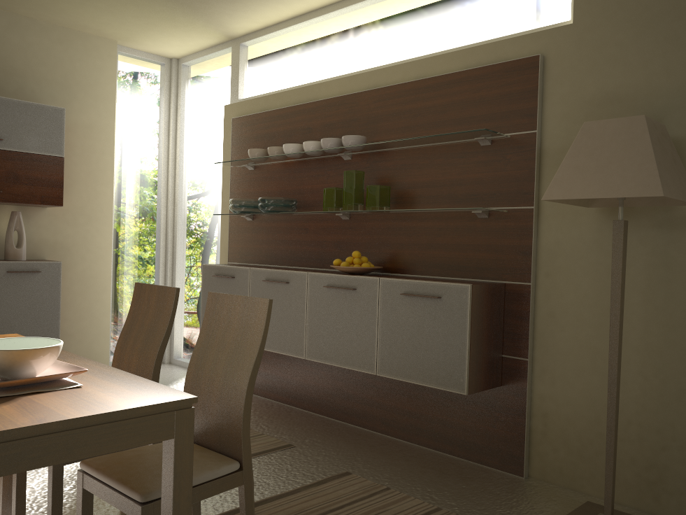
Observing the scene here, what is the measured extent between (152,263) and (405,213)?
3.13m

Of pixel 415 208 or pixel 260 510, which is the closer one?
pixel 260 510

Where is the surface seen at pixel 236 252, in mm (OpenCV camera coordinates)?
(-889, -38, 5151)

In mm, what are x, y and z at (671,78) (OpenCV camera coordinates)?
(1517, -828, 2865)

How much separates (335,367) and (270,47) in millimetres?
2670

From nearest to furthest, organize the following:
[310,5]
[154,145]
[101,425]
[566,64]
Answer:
[101,425] → [566,64] → [310,5] → [154,145]

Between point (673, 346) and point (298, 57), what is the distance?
3385 mm

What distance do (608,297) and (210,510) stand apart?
214 cm

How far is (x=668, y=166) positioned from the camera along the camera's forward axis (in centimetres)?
254

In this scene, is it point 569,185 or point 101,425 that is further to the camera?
point 569,185

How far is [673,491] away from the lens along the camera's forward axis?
9.32 ft

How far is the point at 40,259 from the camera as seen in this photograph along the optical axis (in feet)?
16.8

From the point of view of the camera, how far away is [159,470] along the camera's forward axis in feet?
6.40

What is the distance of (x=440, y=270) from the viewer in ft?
12.2

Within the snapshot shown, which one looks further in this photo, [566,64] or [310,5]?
[310,5]

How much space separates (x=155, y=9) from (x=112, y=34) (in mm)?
840

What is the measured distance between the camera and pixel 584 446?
3131 millimetres

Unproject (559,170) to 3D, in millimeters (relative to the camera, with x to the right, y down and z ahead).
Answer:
(944, -379, 2702)

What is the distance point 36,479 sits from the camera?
308 centimetres

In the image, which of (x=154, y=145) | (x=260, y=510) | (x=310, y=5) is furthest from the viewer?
(x=154, y=145)

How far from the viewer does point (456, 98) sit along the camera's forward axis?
364cm

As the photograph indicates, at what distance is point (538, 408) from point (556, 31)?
199cm

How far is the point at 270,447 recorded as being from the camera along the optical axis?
3.68 metres
